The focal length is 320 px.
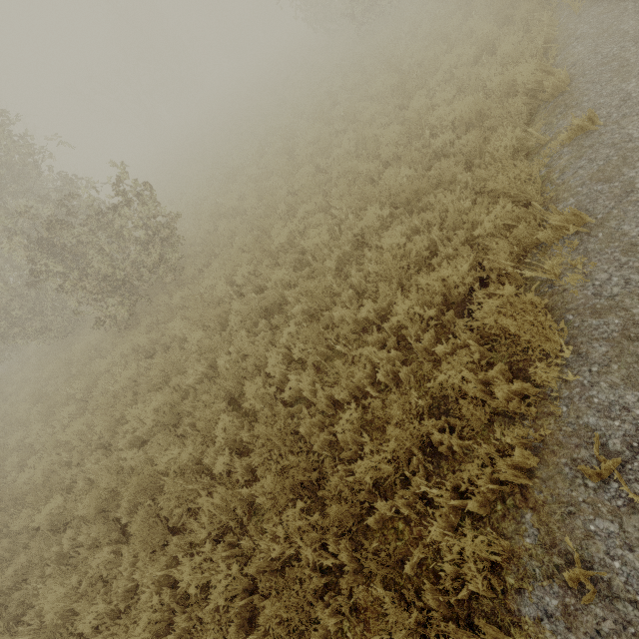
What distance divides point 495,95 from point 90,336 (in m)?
13.8

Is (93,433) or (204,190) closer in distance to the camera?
(93,433)

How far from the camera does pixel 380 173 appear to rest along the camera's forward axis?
7.60 m

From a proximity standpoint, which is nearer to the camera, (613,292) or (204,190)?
(613,292)

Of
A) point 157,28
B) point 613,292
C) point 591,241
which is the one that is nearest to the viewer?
point 613,292

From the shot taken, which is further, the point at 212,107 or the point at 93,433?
the point at 212,107

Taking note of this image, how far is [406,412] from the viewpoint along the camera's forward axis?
3.51 metres

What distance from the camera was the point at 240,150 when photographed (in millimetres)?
16453

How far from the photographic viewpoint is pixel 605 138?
4.33 m

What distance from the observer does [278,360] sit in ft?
17.9

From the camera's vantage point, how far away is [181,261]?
1138 centimetres

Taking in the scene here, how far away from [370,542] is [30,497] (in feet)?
23.1

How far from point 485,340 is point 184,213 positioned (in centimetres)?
1417

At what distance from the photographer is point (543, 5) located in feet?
26.5

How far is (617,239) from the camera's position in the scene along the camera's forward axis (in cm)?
345

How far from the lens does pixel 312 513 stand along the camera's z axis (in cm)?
361

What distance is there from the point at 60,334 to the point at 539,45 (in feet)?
54.4

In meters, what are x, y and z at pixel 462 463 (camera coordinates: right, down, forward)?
(1.41, 1.42, 3.14)

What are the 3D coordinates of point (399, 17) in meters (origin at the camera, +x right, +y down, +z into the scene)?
(3.72, -13.97, 14.77)

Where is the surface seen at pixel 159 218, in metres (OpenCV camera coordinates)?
(-8.64, -5.46, 17.22)

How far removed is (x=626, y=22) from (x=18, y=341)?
17.8 metres

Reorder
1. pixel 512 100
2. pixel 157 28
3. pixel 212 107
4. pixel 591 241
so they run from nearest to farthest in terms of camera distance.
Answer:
pixel 591 241 < pixel 512 100 < pixel 212 107 < pixel 157 28

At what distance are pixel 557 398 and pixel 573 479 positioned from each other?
0.72 m
